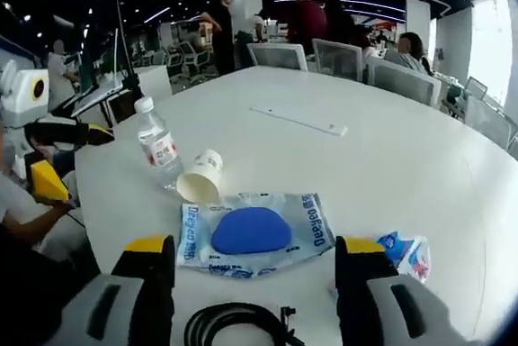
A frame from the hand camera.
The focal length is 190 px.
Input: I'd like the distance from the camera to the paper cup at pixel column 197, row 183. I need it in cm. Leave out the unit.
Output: 30.7
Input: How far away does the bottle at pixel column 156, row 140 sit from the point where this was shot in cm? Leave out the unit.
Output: 28.6
